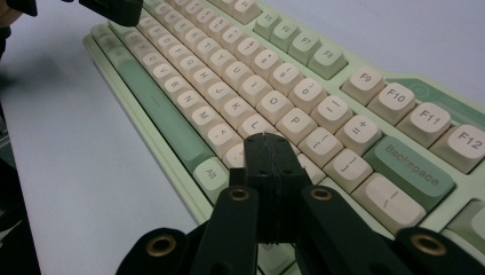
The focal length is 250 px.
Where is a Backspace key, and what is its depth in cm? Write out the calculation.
Location: (408, 169)
Opposite edges: (398, 185), (421, 156)
Apparent size = sqrt((421 - 398)**2 + (185 - 156)**2) = 37 px
Real size ~ 1.8 cm
Depth = focal length * real size / apparent size = 250 * 1.8 / 37 = 12.2 cm
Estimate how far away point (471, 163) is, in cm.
11.4
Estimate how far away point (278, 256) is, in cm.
11.1
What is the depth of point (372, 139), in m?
0.127
